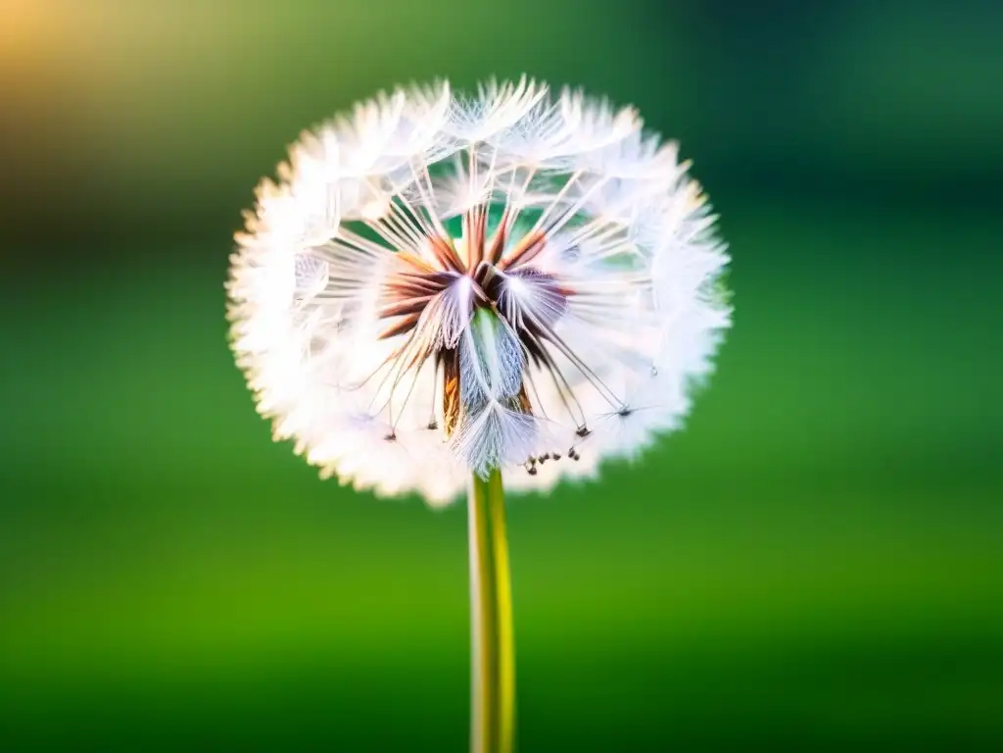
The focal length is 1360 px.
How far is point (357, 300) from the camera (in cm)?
12.3
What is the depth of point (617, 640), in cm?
15.8
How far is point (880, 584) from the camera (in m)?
0.161
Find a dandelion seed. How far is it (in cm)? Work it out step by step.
Position in the image: (464, 259)
Opposite edges: (232, 320), (725, 259)
Apparent size = sqrt((725 - 232)^2 + (320 - 259)^2) = 497 px
True size: about 4.5 cm
Depth = focal length * true size / apparent size = 1360 * 4.5 / 497 = 12.3 cm
